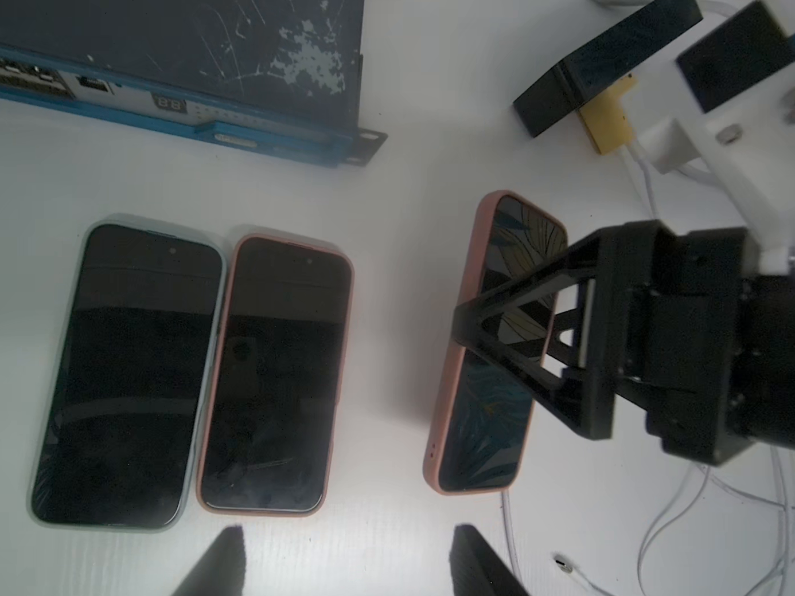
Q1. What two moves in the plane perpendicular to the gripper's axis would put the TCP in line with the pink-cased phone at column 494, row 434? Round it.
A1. 8 cm to the right; 5 cm down.

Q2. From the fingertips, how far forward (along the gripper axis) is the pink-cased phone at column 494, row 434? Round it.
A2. 9 cm.

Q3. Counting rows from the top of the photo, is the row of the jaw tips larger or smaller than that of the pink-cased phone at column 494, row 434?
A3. Larger.

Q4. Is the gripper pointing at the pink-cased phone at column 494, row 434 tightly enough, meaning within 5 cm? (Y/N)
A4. N.

